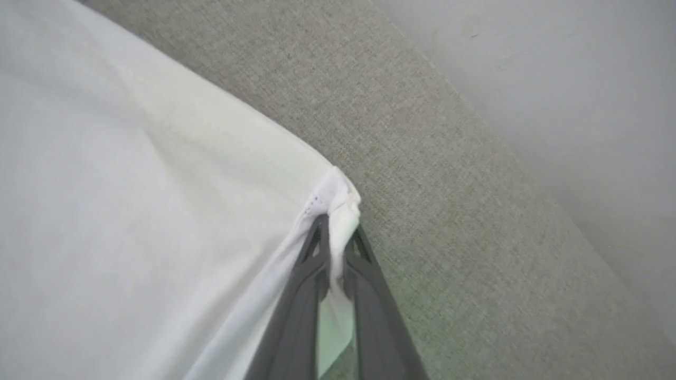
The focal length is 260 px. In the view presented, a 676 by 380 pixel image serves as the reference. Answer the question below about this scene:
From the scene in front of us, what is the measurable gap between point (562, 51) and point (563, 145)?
0.090 m

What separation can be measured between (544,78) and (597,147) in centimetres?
7.4

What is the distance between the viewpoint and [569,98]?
191 millimetres

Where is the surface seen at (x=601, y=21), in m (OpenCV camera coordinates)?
(0.158, -0.100, 0.142)

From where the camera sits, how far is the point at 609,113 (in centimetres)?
17.7

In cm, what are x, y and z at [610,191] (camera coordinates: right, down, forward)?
(24.9, 0.2, 22.4)

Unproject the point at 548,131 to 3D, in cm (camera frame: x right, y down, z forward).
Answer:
(18.9, -5.2, 22.3)

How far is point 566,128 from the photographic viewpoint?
21.0 cm

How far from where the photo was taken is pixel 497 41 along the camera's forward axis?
198 millimetres

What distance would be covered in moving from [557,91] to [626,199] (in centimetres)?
12.4

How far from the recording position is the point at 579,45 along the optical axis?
16.0 centimetres

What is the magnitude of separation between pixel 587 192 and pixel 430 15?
224 mm

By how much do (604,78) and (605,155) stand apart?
73 millimetres

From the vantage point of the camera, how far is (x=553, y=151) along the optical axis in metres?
0.236

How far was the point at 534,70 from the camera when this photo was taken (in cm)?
19.4

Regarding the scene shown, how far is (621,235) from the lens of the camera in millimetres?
247

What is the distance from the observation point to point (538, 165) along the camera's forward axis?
0.260m

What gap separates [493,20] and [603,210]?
0.212 metres
